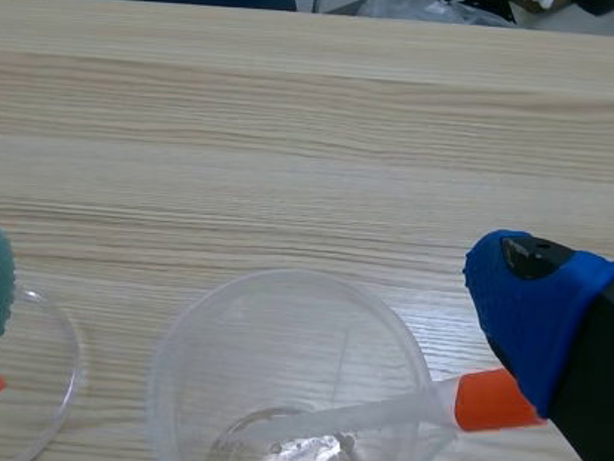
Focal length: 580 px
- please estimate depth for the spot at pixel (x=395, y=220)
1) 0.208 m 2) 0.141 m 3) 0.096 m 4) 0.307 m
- 4) 0.307 m
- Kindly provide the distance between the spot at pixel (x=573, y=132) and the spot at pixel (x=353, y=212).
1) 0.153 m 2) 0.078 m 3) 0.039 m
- 1) 0.153 m
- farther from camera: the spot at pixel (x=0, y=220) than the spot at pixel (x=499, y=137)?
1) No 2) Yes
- 1) No
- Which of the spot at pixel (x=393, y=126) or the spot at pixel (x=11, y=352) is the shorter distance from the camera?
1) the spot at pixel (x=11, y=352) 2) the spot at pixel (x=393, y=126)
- 1) the spot at pixel (x=11, y=352)
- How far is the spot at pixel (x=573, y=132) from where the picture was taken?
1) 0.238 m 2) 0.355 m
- 2) 0.355 m
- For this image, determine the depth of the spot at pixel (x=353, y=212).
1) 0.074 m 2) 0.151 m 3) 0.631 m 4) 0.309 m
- 4) 0.309 m
